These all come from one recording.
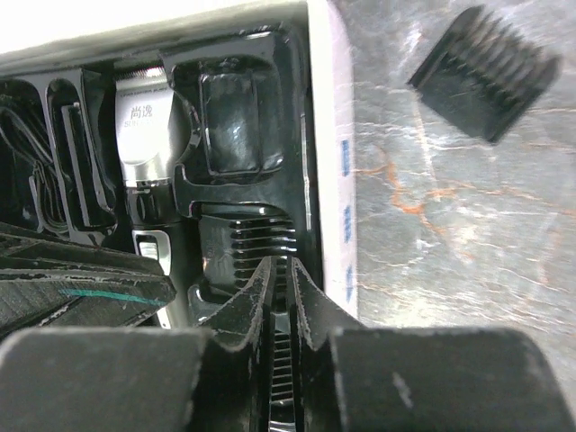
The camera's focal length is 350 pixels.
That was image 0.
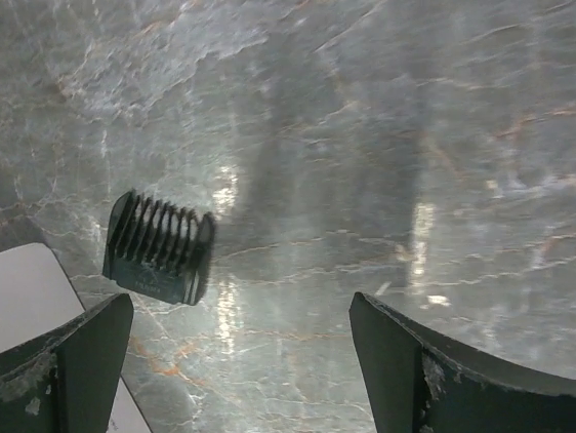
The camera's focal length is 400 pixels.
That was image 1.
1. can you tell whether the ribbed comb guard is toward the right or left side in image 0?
right
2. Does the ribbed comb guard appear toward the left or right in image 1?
left
